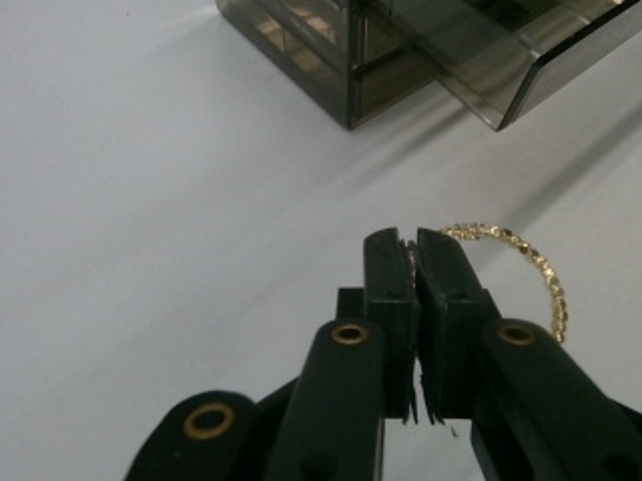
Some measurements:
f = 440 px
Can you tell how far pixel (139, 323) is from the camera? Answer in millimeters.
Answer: 190mm
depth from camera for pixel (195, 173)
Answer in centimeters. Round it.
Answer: 23cm
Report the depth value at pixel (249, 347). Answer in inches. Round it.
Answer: 7in
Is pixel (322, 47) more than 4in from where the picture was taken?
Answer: yes
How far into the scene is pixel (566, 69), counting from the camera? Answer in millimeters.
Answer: 144mm
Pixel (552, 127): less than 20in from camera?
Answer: yes
